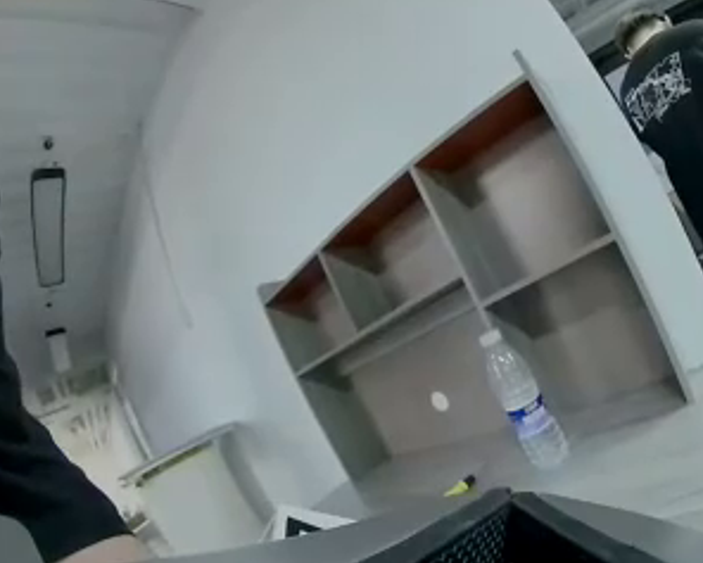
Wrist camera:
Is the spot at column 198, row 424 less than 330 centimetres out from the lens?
Yes

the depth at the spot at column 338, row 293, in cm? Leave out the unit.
75.0

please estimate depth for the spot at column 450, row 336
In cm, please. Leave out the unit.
69.4

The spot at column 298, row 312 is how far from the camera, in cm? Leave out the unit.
95.1

